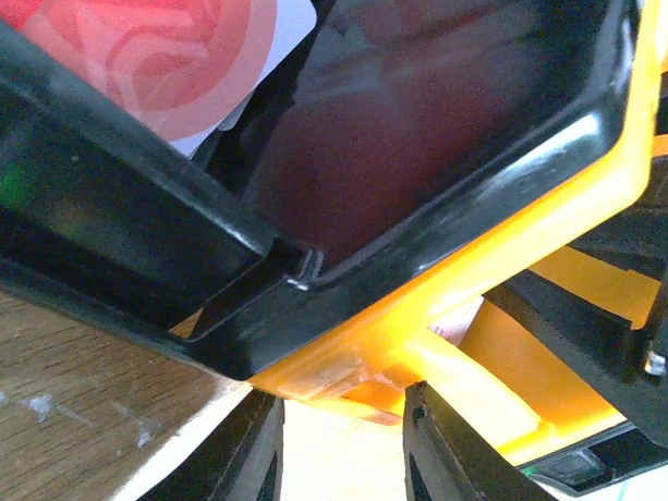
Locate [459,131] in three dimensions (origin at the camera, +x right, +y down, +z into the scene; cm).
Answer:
(1.6, -1.5, 5.4)

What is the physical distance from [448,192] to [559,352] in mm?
74

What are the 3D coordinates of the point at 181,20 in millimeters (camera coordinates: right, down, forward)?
(-28, -42, 78)

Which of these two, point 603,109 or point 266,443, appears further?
point 266,443

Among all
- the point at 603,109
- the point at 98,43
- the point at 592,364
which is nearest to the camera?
the point at 603,109

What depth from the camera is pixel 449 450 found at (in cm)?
6.3

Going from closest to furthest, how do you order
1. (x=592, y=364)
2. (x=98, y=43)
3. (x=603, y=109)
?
(x=603, y=109) < (x=98, y=43) < (x=592, y=364)

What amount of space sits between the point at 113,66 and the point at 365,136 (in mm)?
46

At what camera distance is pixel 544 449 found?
0.136 metres

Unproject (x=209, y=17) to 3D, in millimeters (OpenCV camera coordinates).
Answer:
(-23, -44, 81)

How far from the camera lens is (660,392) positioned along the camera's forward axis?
0.085 metres

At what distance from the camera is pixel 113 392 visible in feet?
0.280

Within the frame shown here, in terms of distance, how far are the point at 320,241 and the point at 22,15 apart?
0.056 metres

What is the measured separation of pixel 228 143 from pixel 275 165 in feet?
0.068

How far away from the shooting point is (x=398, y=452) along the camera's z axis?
0.158m

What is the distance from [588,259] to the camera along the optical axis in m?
0.152

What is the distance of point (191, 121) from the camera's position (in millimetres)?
83

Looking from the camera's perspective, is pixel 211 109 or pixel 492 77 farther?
pixel 211 109

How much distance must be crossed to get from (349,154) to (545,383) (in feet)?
0.383

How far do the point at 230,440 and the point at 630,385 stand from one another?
3.30 inches

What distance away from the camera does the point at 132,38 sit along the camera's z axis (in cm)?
7.4

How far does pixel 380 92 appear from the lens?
2.66 inches

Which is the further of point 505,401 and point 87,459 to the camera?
point 505,401
